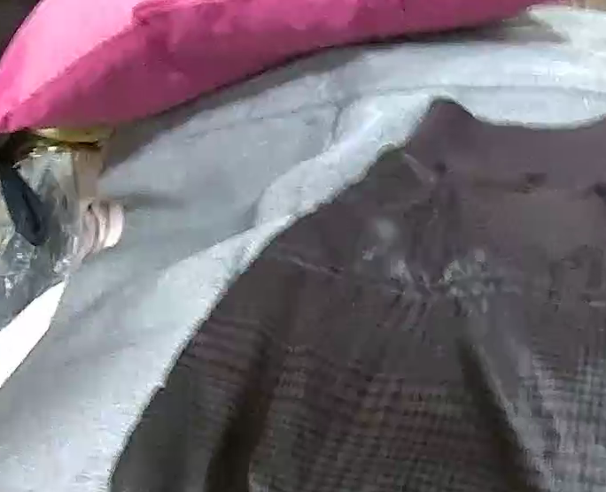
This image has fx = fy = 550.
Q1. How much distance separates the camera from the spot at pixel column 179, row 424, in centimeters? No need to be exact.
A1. The spot at pixel column 179, row 424 sits about 13 cm away.

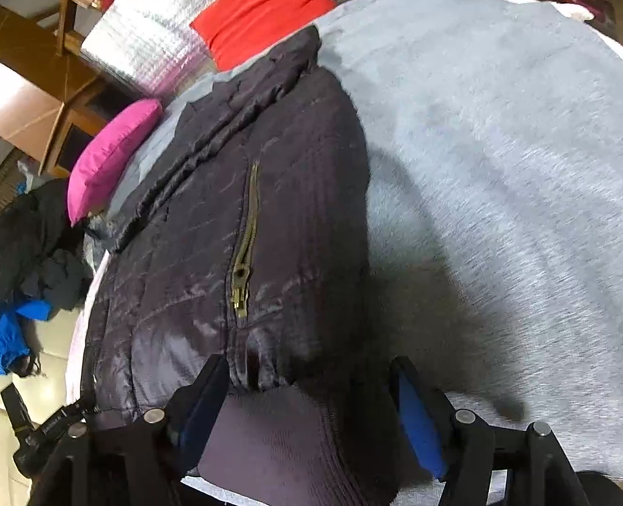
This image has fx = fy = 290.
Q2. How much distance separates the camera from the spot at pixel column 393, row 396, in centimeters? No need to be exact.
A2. The spot at pixel column 393, row 396 sits about 9 cm away.

